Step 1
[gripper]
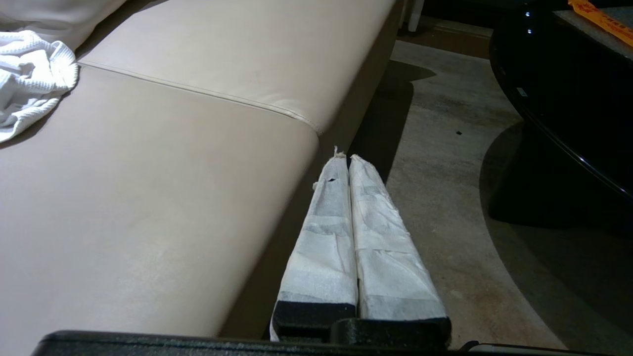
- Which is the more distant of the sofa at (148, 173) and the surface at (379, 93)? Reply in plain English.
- It would be the surface at (379, 93).
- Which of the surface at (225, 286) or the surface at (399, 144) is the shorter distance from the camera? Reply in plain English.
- It's the surface at (225, 286).
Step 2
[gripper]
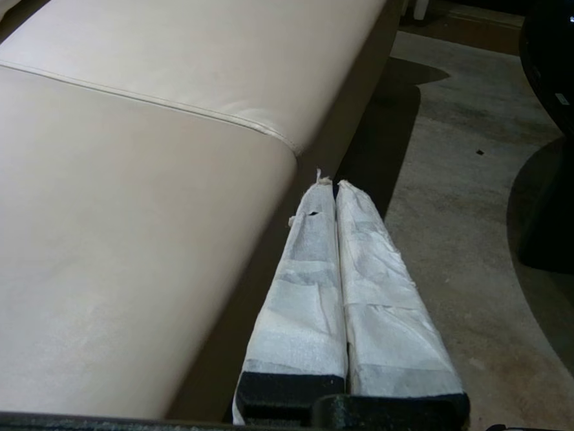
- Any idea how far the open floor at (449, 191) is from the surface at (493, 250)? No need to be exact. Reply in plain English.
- My estimate is 186 mm.
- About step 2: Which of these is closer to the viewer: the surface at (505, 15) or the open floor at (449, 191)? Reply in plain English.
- The open floor at (449, 191) is the nearer one.
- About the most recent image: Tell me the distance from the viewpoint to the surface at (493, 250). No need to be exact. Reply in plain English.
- Roughly 906 mm.
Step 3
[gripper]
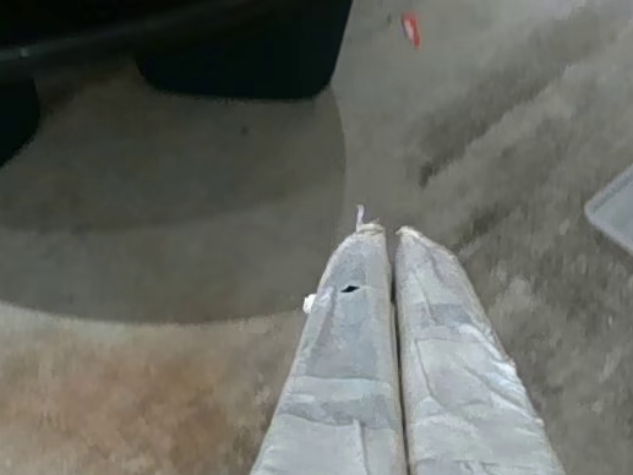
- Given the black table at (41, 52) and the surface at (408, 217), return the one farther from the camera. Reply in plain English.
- I'd go with the surface at (408, 217).
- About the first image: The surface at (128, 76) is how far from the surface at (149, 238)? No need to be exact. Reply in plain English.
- Roughly 357 mm in a straight line.
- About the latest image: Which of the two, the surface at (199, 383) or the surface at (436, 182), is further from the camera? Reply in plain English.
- That's the surface at (436, 182).
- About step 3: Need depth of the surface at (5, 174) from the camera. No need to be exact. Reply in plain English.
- 940 mm from the camera.
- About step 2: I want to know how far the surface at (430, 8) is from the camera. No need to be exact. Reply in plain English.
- Depth: 1687 mm.
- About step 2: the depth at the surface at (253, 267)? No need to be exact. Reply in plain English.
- It's about 386 mm away.
